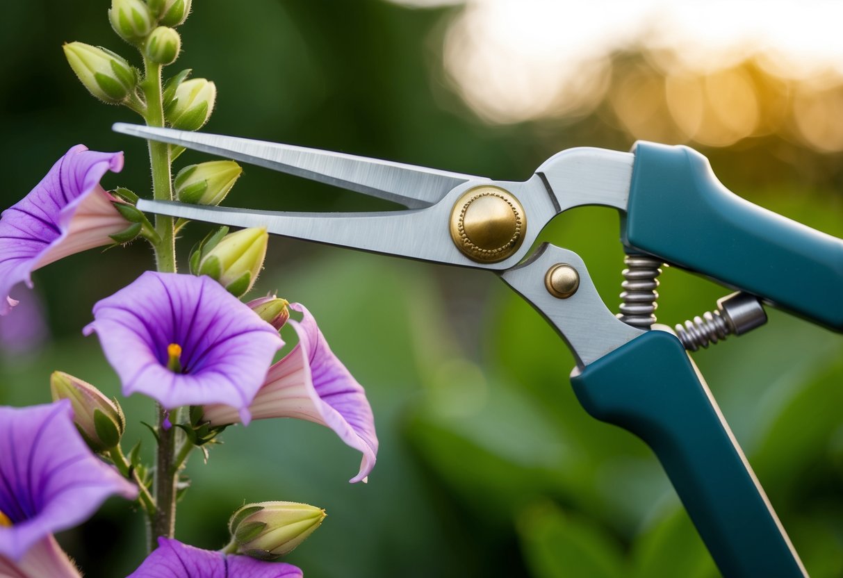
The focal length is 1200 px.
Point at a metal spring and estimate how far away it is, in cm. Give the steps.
Location: (639, 291)
Endpoints: (636, 326), (642, 256)
Size in the image = sqrt((642 - 636)^2 + (326 - 256)^2) = 70 px
True size: about 1.5 cm
Distance = focal length * true size / size in the image = 1200 * 1.5 / 70 = 25.7 cm
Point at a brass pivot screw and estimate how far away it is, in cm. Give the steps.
Location: (487, 224)
Endpoints: (471, 189), (503, 258)
Size in the image = sqrt((503 - 471)^2 + (258 - 189)^2) = 76 px
True size: about 1.6 cm
Distance = focal length * true size / size in the image = 1200 * 1.6 / 76 = 25.3 cm
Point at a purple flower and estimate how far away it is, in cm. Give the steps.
Location: (185, 342)
Endpoints: (94, 312), (268, 367)
Size in the image = sqrt((268 - 94)^2 + (367 - 312)^2) = 182 px
True size: about 3.0 cm
Distance = focal length * true size / size in the image = 1200 * 3.0 / 182 = 19.8 cm
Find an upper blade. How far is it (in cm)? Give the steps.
Location: (320, 165)
Endpoints: (112, 127), (484, 178)
Size in the image = sqrt((484 - 112)^2 + (178 - 127)^2) = 375 px
True size: about 7.7 cm
Distance = focal length * true size / size in the image = 1200 * 7.7 / 375 = 24.6 cm
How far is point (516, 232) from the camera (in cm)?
25.2
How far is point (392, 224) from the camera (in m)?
0.249
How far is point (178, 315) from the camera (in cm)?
20.5
